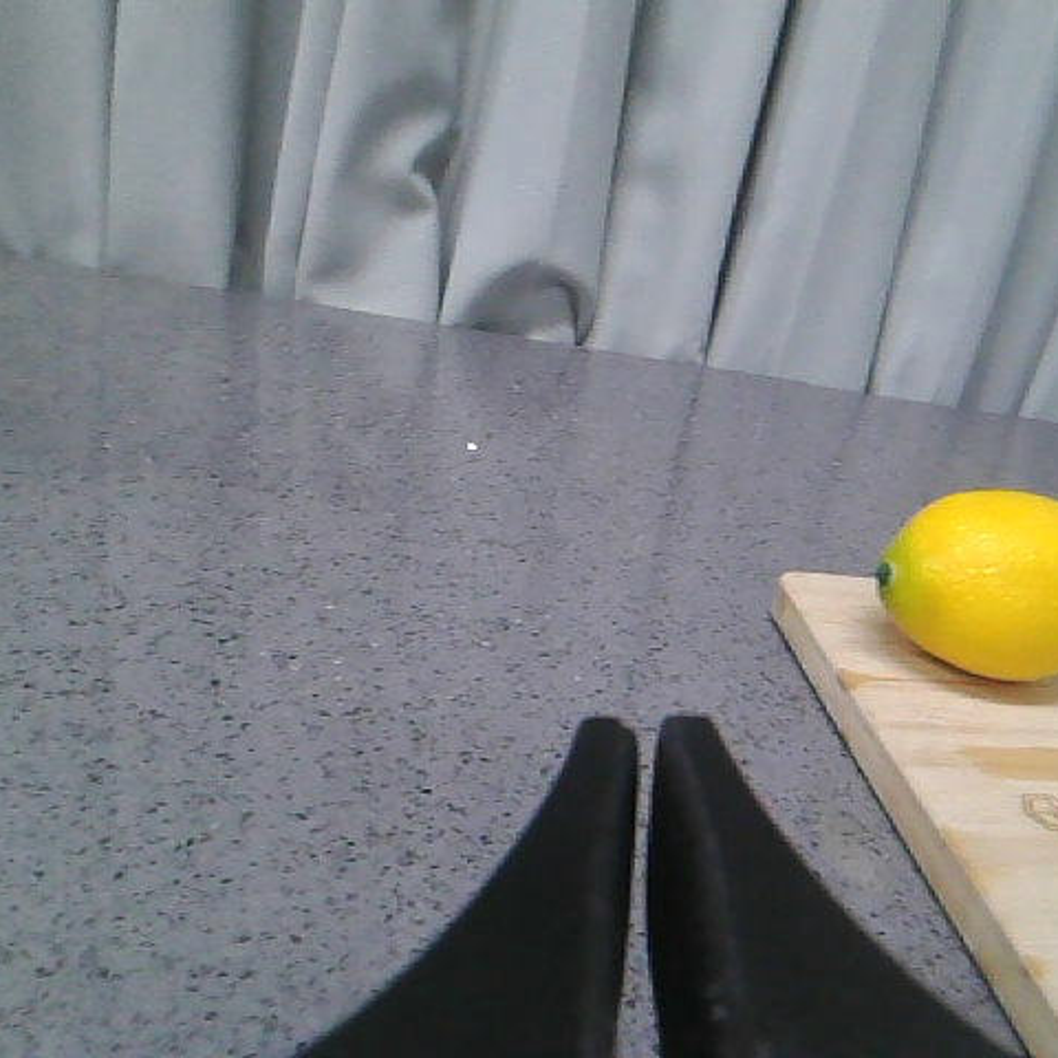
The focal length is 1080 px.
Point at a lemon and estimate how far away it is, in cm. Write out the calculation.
Pixel: (1003, 580)
Endpoints: (1002, 490), (1002, 679)
Size in the image = 679 - 490 = 189 px
Actual size: about 6.4 cm
Depth = focal length * actual size / size in the image = 1080 * 6.4 / 189 = 36.6 cm
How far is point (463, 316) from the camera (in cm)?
70.9
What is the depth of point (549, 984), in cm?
6.6
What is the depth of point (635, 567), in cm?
45.0
